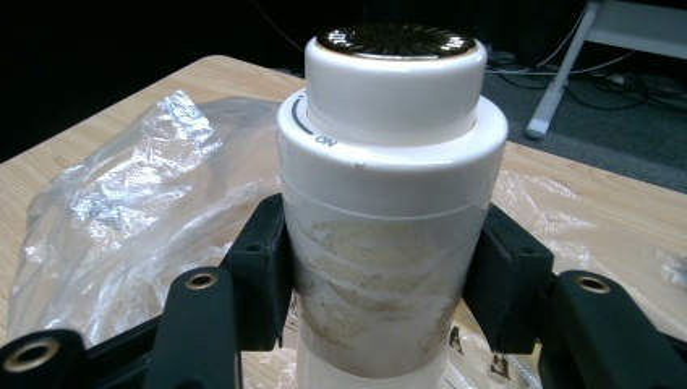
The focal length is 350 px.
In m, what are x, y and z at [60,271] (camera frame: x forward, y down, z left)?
(0.117, 0.026, 0.095)

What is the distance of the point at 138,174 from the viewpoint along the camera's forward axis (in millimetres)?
125

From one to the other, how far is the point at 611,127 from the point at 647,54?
0.417 meters

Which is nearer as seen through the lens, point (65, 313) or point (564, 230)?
point (65, 313)

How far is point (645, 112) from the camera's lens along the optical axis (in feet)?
4.859

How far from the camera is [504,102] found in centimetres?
157.8

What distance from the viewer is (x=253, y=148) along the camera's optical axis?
16.1cm

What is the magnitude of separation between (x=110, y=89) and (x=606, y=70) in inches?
78.15

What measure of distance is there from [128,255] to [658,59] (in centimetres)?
209.9

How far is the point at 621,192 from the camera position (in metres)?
0.283

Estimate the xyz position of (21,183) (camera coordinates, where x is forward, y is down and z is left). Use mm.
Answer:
(310, -9, 284)

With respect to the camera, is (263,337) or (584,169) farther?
(584,169)

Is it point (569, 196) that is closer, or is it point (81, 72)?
point (569, 196)

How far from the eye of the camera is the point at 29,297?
0.122m

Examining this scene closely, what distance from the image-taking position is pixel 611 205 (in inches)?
10.80

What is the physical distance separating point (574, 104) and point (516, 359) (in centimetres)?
170.3

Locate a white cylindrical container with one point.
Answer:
(392, 195)

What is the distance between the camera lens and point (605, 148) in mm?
1328
